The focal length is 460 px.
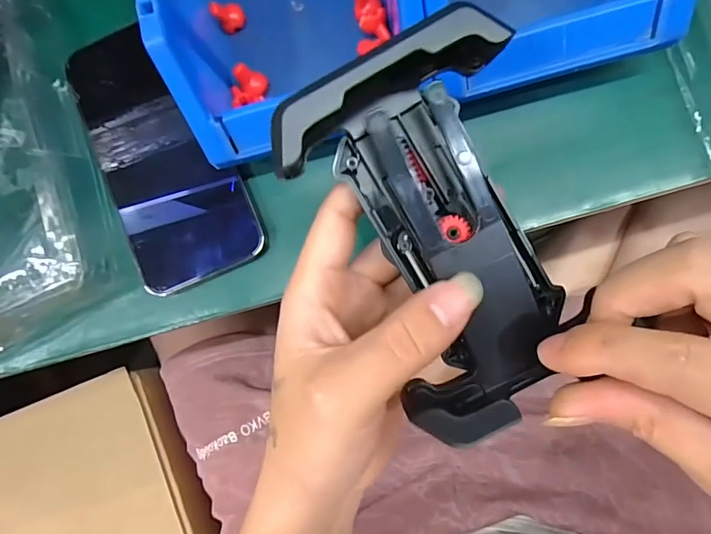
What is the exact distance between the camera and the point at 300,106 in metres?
0.146

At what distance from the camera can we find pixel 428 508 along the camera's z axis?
1.181 ft

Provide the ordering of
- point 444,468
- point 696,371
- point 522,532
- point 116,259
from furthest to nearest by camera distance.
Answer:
point 444,468, point 522,532, point 116,259, point 696,371

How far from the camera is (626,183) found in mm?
242

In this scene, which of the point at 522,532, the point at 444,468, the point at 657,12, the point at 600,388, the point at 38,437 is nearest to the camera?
the point at 600,388

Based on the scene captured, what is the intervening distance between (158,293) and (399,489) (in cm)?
27.3

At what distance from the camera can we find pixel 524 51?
0.217 meters

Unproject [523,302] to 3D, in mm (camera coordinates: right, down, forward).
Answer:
(64, 14, 172)

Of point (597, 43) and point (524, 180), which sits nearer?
point (597, 43)

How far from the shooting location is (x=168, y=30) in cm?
20.3

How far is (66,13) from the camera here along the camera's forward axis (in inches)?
11.66

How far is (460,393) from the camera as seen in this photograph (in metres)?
0.173

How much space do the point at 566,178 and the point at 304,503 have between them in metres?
0.205

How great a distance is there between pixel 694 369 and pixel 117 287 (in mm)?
273

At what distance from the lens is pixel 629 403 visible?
0.143 meters

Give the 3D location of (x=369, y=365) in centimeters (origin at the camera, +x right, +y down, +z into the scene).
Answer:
(0.5, 3.2, 14.7)

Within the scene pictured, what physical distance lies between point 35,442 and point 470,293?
21.02 inches

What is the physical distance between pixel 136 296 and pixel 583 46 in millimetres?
272

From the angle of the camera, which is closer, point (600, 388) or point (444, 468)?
point (600, 388)

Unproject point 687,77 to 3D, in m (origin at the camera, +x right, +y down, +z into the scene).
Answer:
(0.174, -0.099, 0.235)

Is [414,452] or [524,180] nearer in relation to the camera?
[524,180]

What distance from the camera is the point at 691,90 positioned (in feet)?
0.769
